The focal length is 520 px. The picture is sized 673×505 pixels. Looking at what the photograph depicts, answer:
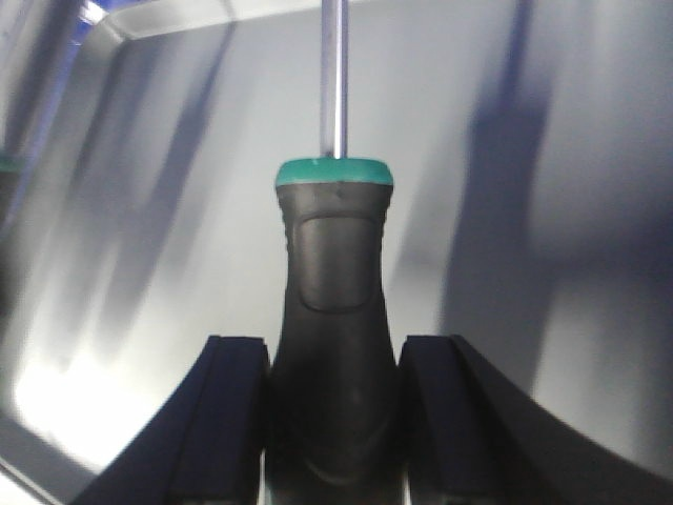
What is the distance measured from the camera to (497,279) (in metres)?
0.17

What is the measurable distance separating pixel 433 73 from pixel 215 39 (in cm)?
13.6

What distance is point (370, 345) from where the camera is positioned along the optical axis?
0.10 metres

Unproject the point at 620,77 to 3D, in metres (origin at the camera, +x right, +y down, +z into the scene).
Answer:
(0.092, -0.051, 0.170)

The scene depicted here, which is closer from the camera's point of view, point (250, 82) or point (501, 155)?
point (501, 155)

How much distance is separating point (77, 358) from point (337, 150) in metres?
0.23

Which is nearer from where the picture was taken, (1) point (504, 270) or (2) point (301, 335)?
(2) point (301, 335)

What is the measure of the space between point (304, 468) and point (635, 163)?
13.5cm

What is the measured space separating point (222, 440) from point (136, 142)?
0.25 meters

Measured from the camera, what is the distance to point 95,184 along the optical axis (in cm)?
30.7

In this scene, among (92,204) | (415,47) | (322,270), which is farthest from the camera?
(92,204)

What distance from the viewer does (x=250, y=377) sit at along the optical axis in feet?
0.31

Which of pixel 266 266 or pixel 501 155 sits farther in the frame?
pixel 266 266

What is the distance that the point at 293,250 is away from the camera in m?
0.10

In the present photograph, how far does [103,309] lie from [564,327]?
226 mm

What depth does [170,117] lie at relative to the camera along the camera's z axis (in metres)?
0.29

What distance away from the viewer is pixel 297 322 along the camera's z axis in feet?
0.33

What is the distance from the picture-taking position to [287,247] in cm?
10.4

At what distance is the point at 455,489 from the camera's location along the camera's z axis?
0.07m

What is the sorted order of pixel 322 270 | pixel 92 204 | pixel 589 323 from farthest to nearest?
pixel 92 204 → pixel 589 323 → pixel 322 270

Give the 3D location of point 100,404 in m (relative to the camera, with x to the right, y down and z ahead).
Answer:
(-0.116, 0.083, 0.258)

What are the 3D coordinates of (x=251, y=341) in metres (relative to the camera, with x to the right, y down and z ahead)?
(-0.017, 0.022, 0.108)

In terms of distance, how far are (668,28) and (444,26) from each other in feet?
0.26
